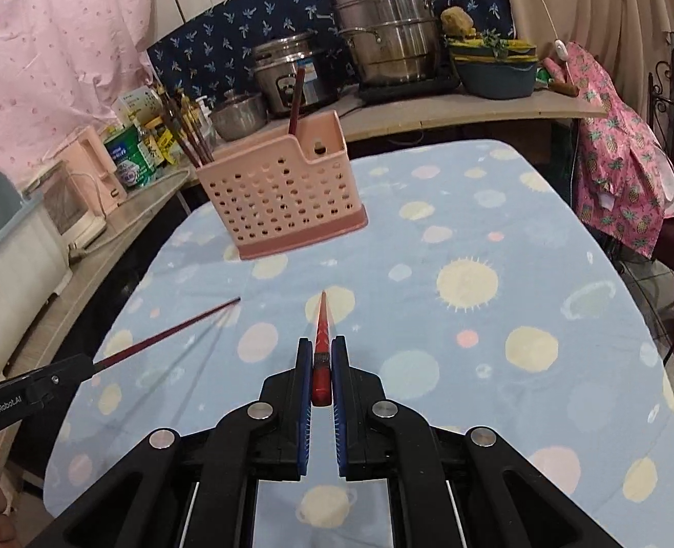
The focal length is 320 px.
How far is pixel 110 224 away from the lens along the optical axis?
0.614 m

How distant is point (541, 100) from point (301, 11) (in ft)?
2.796

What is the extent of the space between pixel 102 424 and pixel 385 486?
1.073 ft

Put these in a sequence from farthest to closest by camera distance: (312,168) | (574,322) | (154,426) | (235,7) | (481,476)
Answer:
(235,7) → (312,168) → (154,426) → (574,322) → (481,476)

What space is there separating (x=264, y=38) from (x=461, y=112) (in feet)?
2.738

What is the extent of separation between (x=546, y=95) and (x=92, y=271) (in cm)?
111.4

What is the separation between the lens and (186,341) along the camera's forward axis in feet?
1.116

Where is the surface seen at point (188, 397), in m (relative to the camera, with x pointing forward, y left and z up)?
(0.279, 0.149, -0.125)

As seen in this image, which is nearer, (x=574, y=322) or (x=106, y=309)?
(x=574, y=322)

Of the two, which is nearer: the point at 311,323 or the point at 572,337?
the point at 572,337

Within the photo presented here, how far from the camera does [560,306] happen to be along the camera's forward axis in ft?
0.764

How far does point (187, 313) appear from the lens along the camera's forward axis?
0.380 metres

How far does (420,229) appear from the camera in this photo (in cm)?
36.9

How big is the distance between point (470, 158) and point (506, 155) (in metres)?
0.067

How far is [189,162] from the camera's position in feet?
2.752

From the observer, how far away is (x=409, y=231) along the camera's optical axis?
37.2cm

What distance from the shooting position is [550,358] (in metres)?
0.204

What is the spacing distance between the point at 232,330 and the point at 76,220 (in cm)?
60.1

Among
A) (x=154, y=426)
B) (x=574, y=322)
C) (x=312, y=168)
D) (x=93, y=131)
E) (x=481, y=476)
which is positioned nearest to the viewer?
(x=481, y=476)

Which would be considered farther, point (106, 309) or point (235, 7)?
point (235, 7)

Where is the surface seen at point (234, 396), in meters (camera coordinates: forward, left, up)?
(0.268, 0.094, -0.113)

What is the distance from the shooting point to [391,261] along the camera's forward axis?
13.47 inches

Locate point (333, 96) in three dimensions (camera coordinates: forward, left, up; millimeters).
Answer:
(903, 7, 569)
